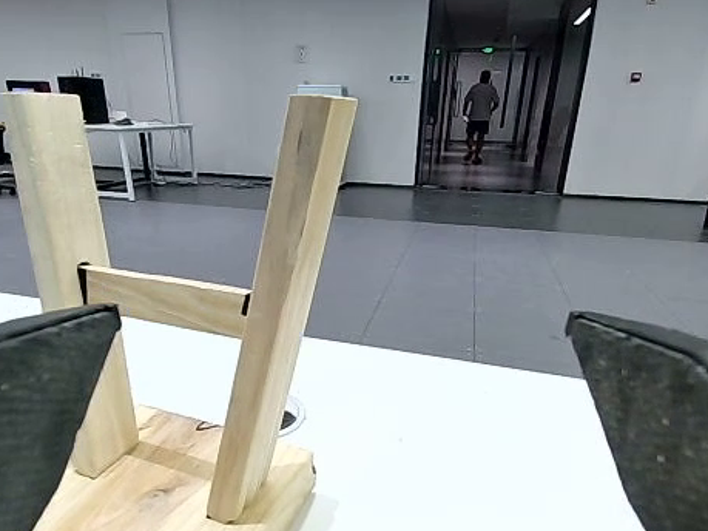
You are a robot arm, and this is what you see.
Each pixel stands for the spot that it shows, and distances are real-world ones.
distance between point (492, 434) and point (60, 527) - 283 mm.
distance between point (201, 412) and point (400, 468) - 161 mm.
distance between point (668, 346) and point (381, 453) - 288 mm.
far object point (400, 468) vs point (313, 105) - Point (400, 468).
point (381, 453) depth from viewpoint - 328 mm.
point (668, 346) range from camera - 67 mm.
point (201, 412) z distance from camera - 363 mm.
